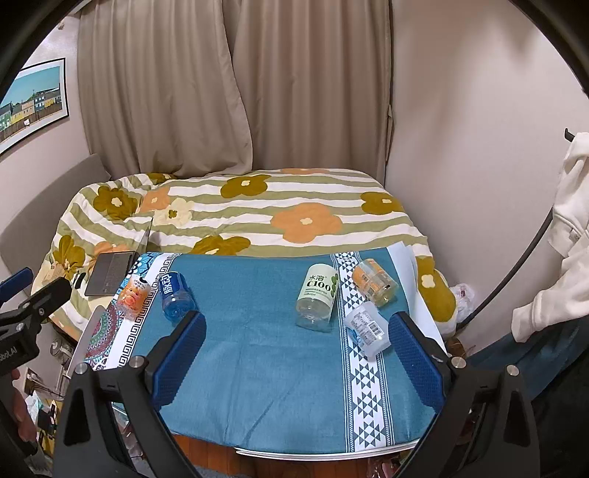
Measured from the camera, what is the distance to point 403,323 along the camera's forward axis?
9.5 centimetres

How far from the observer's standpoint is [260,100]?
1.169 meters

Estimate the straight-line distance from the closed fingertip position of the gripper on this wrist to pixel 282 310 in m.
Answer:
0.284

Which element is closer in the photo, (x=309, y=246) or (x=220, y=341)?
(x=220, y=341)

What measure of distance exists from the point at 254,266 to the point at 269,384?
26.4 cm

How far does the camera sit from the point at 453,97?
601 millimetres

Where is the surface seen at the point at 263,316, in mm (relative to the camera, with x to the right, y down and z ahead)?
(-57, 120, 394)

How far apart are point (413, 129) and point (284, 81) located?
80.4 centimetres

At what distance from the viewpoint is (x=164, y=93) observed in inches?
39.63

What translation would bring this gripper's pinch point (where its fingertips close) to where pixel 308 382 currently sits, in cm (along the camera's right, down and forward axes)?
(1.9, 16.3, 17.0)

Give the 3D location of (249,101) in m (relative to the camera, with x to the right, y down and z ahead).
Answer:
(-0.275, -0.898, 1.126)

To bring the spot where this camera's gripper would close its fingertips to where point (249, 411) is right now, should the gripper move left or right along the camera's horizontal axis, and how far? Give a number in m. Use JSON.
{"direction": "left", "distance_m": 0.067}

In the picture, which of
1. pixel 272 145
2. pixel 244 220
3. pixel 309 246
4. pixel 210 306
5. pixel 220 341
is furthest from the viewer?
pixel 272 145

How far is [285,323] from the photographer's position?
382mm

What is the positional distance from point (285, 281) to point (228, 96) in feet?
3.684

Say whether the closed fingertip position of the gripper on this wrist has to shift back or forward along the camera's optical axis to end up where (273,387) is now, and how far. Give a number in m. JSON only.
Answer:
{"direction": "forward", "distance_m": 0.164}

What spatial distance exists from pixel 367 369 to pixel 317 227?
64.9 cm

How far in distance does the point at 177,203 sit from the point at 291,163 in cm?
79.4

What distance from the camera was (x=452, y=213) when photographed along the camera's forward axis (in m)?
0.778

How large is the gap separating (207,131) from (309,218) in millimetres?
907

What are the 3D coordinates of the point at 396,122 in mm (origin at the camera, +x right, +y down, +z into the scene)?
(627, -786, 1125)

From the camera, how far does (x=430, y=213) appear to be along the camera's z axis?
0.951 meters

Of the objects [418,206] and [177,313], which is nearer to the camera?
[177,313]

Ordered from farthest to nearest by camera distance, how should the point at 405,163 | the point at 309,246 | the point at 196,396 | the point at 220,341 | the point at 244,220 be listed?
the point at 405,163 > the point at 244,220 > the point at 309,246 > the point at 220,341 > the point at 196,396

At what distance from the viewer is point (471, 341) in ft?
2.083

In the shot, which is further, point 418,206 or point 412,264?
point 418,206

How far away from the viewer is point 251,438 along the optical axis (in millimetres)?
227
